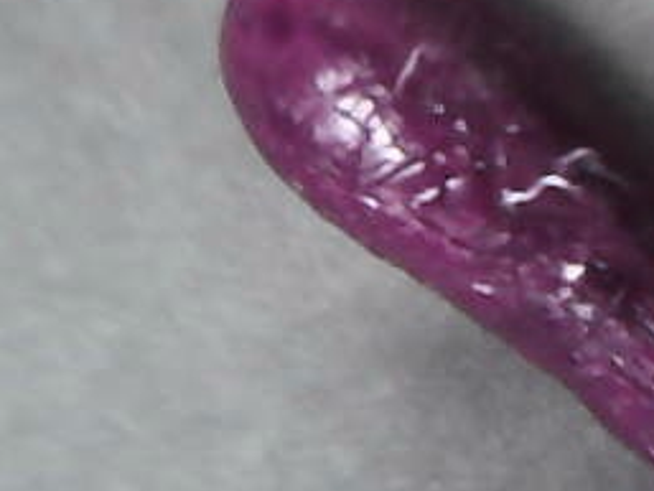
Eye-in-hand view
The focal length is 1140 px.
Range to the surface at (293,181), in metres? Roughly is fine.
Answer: 0.18 m
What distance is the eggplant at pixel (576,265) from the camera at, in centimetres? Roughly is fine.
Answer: 16 cm
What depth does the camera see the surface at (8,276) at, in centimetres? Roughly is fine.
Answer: 21 cm
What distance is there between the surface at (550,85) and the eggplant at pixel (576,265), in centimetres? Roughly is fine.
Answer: 3 cm
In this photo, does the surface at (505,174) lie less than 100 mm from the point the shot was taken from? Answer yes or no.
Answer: no
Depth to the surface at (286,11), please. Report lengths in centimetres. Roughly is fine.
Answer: 17 cm
